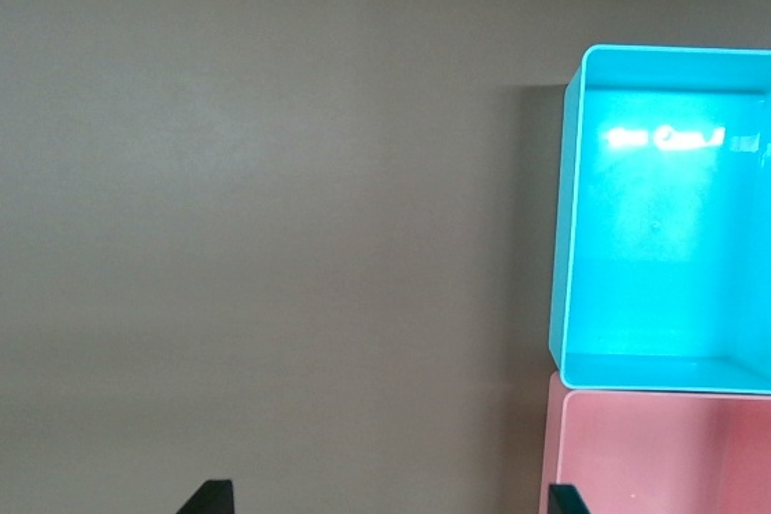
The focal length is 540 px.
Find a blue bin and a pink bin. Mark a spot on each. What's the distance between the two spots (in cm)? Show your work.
Blue bin: pixel (695, 168), depth ≈ 59.1 cm
Pink bin: pixel (680, 474), depth ≈ 64.1 cm
Difference in the image plane ≈ 35.8 cm
Depth difference = 64.1 - 59.1 = 5.0 cm
Straight-line distance = sqrt(difference in the image plane^2 + depth difference^2) = sqrt(35.8^2 + 5.0^2) = 36.1 cm
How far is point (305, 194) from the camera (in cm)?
59.3
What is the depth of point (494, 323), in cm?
61.5
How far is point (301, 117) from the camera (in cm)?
58.0
